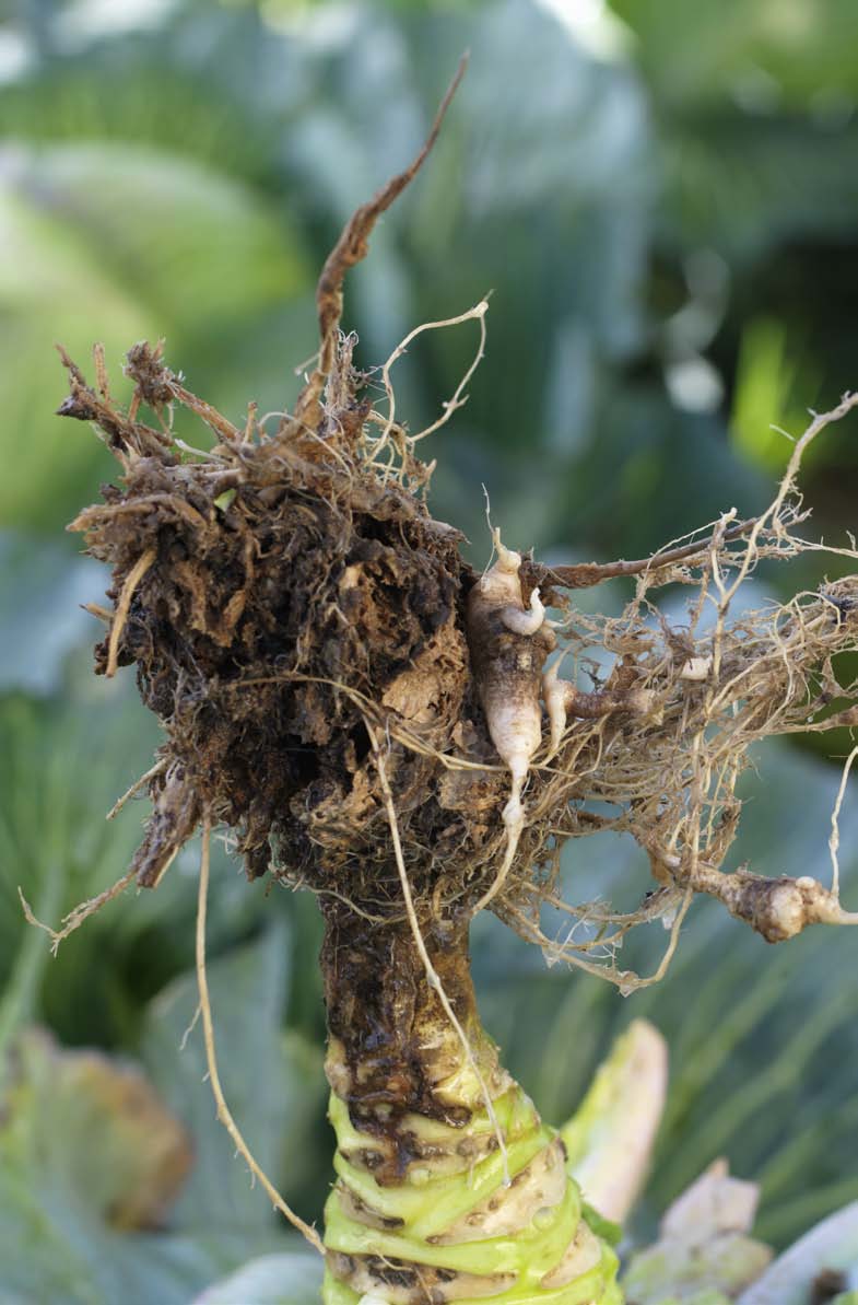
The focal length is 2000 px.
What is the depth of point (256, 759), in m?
0.282
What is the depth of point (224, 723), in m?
0.273
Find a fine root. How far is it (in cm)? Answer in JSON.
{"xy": [425, 953], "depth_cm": 28.4}
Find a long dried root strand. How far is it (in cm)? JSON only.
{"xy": [211, 1053], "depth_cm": 27.5}
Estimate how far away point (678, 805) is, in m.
0.301
